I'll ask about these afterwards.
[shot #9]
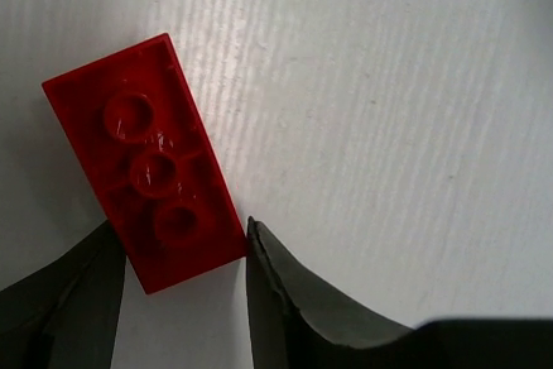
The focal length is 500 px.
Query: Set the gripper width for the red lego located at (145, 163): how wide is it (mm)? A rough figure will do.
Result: 32 millimeters.
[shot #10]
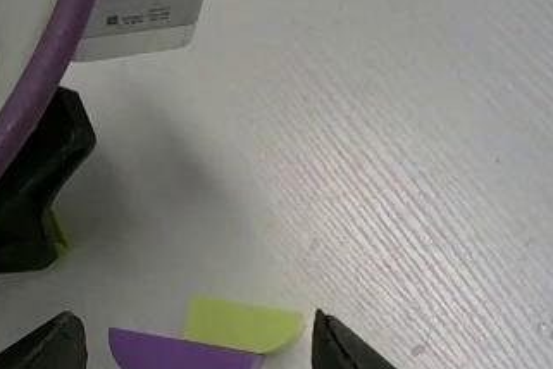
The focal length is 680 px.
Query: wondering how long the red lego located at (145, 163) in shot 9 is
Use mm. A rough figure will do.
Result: 62 millimeters.
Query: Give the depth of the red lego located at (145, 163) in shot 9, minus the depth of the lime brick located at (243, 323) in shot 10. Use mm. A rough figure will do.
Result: -151 millimeters.
